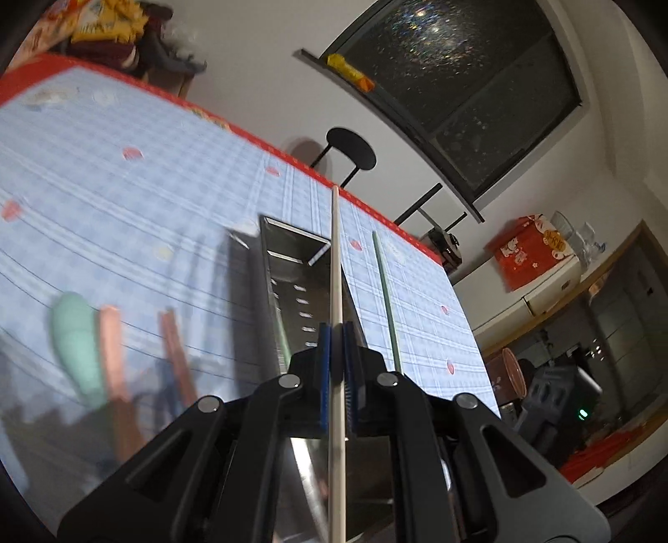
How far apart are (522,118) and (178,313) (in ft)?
6.464

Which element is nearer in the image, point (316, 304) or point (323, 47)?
point (316, 304)

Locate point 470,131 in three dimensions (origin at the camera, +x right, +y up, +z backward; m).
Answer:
(0.841, 0.844, -1.258)

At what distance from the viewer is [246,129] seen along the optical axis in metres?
1.024

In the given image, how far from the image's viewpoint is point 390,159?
4.118 ft

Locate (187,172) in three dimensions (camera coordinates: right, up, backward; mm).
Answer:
(-175, 114, -256)

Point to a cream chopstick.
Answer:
[336,267]

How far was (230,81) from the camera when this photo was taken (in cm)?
83.3

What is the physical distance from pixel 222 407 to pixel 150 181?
25.7 cm

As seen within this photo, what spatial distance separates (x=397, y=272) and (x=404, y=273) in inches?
1.12

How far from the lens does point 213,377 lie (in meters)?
0.158

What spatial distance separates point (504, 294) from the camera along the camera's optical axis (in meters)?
1.535

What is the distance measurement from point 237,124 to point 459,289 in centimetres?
189.6

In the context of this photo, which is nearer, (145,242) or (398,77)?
(145,242)

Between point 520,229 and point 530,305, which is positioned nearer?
point 530,305

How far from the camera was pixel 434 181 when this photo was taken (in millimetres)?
1382

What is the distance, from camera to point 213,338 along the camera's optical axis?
17.7 cm

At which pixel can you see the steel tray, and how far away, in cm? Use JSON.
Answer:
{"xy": [292, 267], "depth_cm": 28.7}

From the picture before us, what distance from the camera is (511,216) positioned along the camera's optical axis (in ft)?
5.354
